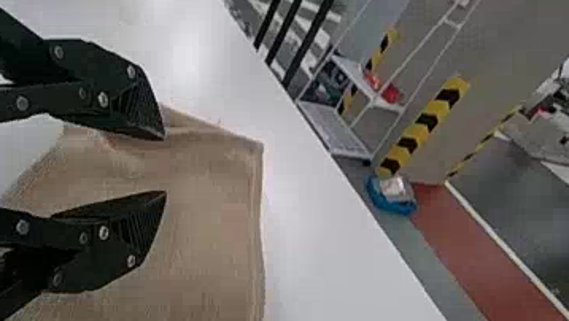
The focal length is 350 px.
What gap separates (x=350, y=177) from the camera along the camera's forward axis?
2210 mm

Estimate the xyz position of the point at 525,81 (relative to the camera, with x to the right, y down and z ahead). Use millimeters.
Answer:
(1541, -503, 2202)

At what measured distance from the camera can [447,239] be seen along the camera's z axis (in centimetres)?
219.9

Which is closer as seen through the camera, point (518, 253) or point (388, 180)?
point (388, 180)

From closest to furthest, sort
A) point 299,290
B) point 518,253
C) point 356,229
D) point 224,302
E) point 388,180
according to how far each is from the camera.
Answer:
point 224,302, point 299,290, point 356,229, point 388,180, point 518,253

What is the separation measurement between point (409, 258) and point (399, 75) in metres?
1.186

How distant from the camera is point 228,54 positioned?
62.9cm

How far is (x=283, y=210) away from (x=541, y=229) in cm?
370.6

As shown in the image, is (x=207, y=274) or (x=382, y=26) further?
(x=382, y=26)

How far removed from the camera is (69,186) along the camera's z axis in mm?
269

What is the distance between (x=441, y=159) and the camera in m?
2.504

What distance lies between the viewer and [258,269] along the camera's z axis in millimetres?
282

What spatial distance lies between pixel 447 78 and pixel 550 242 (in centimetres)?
211.2

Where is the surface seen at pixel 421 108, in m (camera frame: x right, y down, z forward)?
(0.853, -0.320, 2.146)

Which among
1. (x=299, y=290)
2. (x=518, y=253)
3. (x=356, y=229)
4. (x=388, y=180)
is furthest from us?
(x=518, y=253)

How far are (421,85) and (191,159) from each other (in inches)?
78.84

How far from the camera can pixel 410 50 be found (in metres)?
2.261

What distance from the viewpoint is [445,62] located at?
2045 mm

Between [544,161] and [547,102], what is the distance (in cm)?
295.5

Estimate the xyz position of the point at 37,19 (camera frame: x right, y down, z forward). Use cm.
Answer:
(-31.7, -18.0, 43.9)

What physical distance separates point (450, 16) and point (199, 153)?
2.184 metres

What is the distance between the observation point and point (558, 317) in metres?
2.111

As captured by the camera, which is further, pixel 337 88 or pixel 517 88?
pixel 337 88
